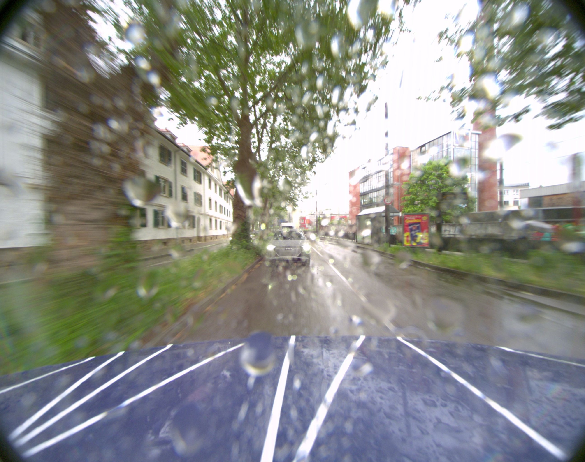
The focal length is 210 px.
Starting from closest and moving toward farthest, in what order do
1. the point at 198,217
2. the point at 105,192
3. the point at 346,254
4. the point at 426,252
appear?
the point at 105,192, the point at 426,252, the point at 346,254, the point at 198,217

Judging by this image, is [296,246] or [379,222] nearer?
[296,246]

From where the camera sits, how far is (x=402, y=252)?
11176 mm

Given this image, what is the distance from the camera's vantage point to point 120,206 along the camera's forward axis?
319 cm

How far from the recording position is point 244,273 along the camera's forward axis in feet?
24.2

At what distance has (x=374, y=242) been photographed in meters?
16.6

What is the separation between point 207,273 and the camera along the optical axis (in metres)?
6.01

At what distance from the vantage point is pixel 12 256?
9.33 meters

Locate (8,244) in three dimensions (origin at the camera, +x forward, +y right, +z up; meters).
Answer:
(9.26, -12.87, -0.50)

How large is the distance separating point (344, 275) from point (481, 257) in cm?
491

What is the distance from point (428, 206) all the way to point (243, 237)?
31653 mm

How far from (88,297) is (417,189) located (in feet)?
126

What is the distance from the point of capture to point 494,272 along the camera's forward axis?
6.88 metres

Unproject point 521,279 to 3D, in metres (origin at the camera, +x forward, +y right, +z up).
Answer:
(5.33, 5.89, -1.19)

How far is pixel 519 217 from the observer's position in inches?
593

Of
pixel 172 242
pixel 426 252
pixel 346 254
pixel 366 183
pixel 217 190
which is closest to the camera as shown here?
pixel 426 252

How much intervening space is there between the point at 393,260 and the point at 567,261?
619 cm

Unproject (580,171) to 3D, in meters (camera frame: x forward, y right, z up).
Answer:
(6.17, 8.61, 1.85)

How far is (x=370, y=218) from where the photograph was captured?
17195 mm

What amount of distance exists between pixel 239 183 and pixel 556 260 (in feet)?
37.8

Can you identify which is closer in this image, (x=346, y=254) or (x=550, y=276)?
(x=550, y=276)

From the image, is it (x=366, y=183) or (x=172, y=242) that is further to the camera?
(x=366, y=183)

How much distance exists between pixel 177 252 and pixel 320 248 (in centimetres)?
1136
